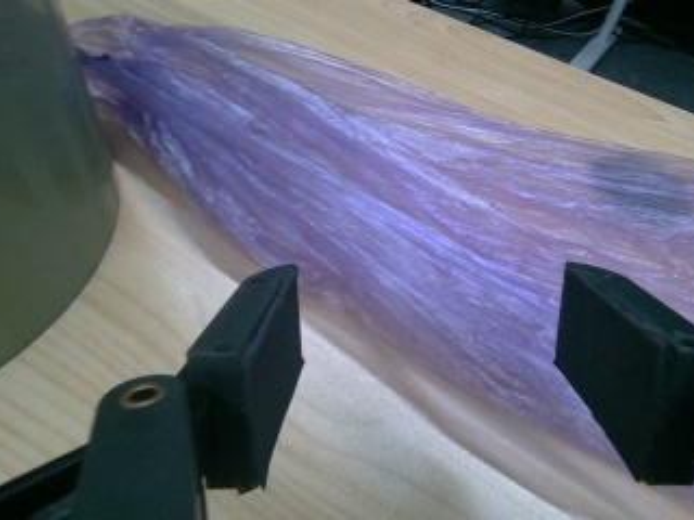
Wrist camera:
Find the distance between the bucket wall at (3,185) and the camera.
(A) 119.8 cm
(B) 56.5 cm
(C) 12.5 cm
(D) 26.6 cm
(C) 12.5 cm
Find the distance between the purple bag at (493,228) and the camera.
(A) 37.6 cm
(B) 4.5 cm
(C) 9.1 cm
(D) 18.5 cm
(D) 18.5 cm
Find the distance between point (564,354) and the camera.
(A) 18.8 cm
(B) 4.7 cm
(C) 9.4 cm
(D) 2.4 cm
(C) 9.4 cm
Find the distance between point (525,308) and the camera.
(A) 26.6 cm
(B) 16.4 cm
(C) 10.2 cm
(B) 16.4 cm
Find the distance between point (50,120) and the camera.
(A) 6.3 cm
(B) 64.1 cm
(C) 29.5 cm
(D) 13.6 cm
(D) 13.6 cm
Find the distance between point (98,332) and the camera.
(A) 8.0 cm
(B) 4.0 cm
(C) 15.8 cm
(C) 15.8 cm
